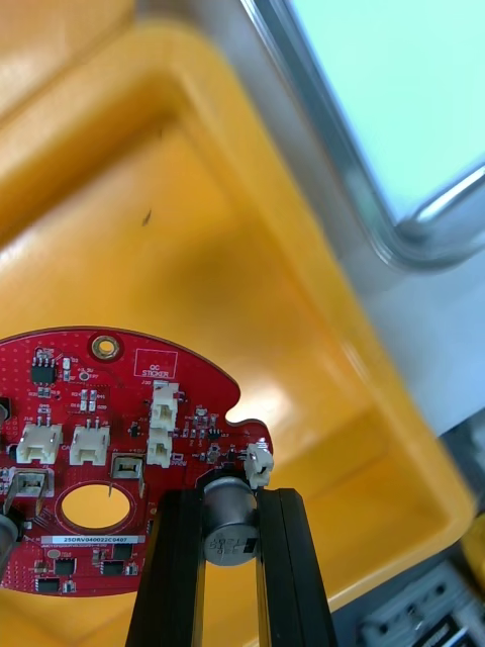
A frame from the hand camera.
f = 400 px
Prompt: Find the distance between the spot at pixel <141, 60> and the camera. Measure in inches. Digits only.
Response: 4.9

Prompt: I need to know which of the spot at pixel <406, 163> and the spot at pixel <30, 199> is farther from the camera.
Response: spot at pixel <406, 163>

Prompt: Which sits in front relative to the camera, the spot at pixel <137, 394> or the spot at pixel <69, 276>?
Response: spot at pixel <137, 394>

